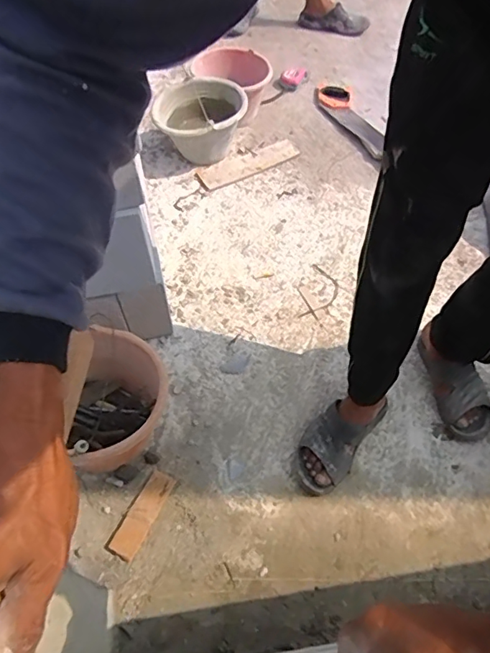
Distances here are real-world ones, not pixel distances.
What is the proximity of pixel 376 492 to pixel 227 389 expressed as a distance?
1.245 ft

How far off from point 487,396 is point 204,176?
39.01 inches

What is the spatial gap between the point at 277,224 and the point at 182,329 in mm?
443

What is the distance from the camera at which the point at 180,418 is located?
1062 millimetres

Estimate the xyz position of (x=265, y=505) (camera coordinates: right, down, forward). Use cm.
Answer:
(4.1, 35.0, 95.6)

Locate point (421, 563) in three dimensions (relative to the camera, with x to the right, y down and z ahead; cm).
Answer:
(32.4, 43.3, 89.3)

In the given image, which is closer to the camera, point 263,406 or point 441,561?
point 441,561

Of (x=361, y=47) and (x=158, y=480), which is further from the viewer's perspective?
(x=361, y=47)

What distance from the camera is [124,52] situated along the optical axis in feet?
0.808

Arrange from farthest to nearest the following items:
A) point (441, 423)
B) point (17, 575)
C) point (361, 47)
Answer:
point (361, 47)
point (441, 423)
point (17, 575)

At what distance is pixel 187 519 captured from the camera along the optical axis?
3.094ft

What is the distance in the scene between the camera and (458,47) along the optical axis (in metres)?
0.471

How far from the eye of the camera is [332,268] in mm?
1299

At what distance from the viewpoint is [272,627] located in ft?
2.742

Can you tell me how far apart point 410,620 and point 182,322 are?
984 millimetres

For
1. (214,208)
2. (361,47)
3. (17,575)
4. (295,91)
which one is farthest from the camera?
(361,47)

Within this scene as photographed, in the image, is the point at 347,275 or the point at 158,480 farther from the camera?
the point at 347,275

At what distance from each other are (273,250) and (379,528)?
2.438 ft

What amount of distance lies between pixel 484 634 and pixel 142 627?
0.775 metres

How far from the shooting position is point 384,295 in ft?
2.413

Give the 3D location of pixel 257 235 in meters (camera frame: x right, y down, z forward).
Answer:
(0.034, -0.257, 1.375)

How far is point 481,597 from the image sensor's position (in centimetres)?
86.8

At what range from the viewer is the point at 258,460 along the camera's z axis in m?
1.005
